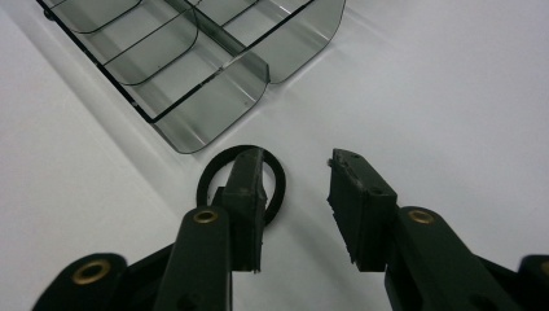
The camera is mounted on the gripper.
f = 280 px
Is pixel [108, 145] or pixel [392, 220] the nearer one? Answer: pixel [392, 220]
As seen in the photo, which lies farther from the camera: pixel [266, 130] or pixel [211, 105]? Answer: pixel [266, 130]
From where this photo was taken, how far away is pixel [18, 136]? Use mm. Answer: 160
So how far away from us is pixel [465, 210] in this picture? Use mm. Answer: 135
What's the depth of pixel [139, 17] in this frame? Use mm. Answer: 192
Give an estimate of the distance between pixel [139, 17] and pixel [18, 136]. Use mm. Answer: 104
